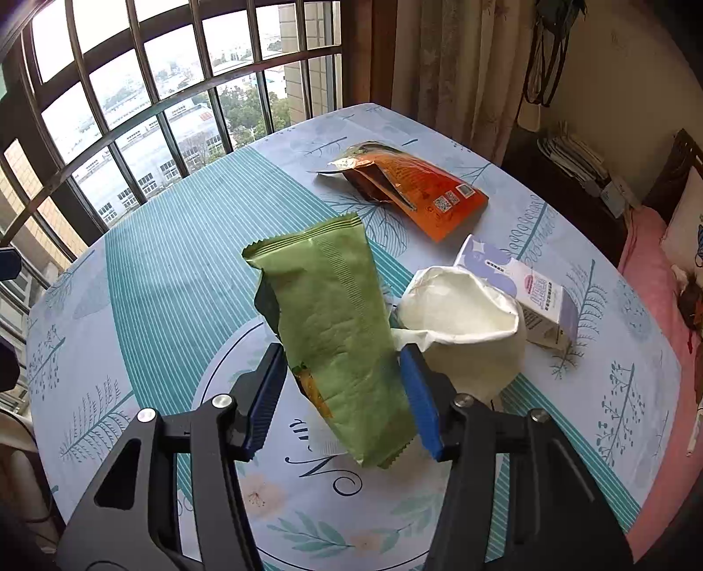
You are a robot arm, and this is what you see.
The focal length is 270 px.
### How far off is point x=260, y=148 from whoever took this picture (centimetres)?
30.9 centimetres.

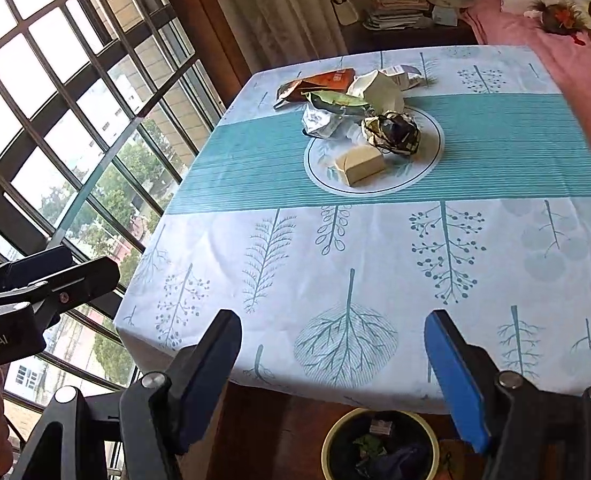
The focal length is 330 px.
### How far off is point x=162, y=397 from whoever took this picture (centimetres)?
7.5 centimetres.

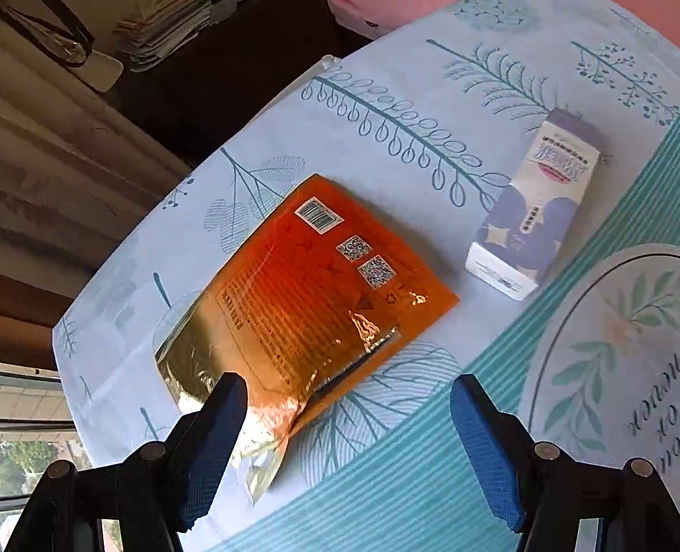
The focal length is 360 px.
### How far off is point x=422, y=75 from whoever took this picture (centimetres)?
23.1 centimetres.

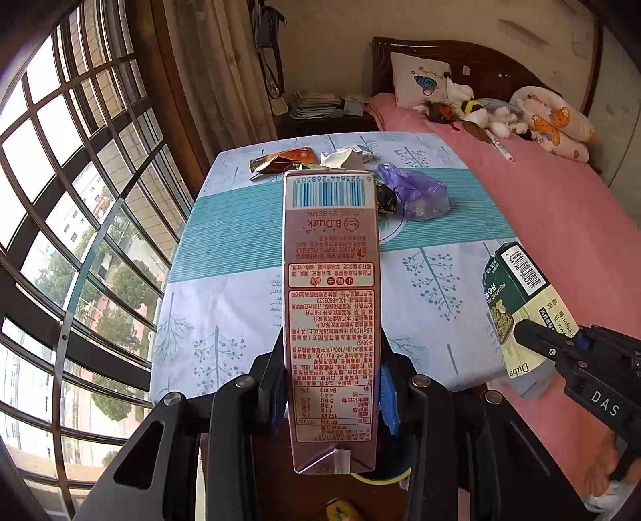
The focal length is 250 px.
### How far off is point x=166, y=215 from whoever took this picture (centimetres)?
74.2 centimetres.

